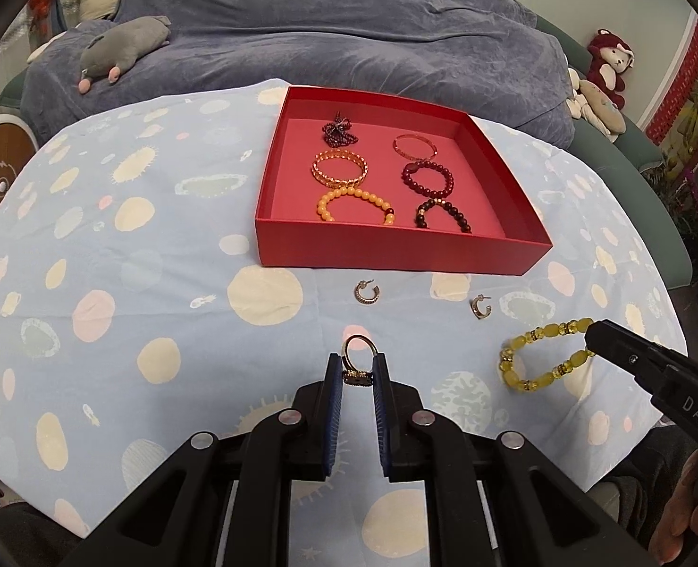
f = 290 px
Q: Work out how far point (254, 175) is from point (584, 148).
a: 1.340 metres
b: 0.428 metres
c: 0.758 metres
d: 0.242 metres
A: a
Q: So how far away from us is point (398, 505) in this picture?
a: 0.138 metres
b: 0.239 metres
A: a
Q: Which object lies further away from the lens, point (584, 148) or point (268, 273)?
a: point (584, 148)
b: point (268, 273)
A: a
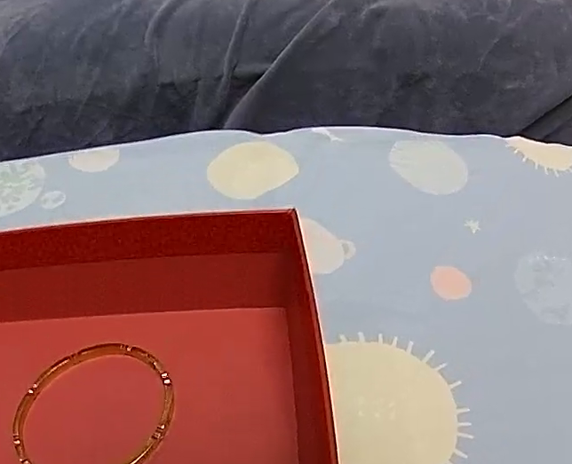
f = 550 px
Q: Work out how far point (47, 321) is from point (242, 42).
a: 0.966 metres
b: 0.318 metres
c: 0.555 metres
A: c
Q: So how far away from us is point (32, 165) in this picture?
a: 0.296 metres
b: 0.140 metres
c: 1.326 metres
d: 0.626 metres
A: a
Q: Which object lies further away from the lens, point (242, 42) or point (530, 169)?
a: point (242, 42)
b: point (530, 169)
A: a
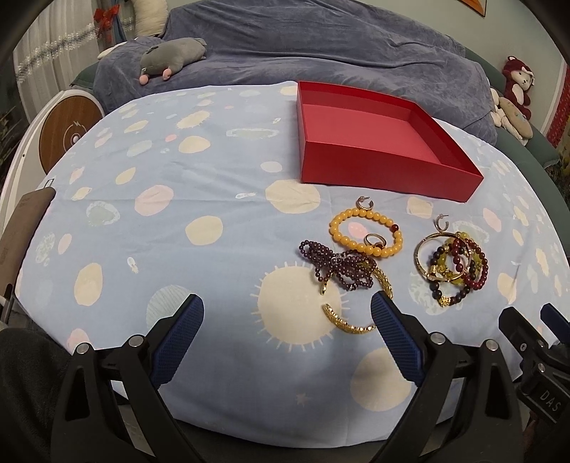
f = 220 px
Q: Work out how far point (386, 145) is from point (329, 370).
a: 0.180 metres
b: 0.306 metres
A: b
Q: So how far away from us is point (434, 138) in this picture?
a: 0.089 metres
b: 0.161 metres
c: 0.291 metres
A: c
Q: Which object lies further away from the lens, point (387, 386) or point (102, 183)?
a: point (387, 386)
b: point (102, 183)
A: b
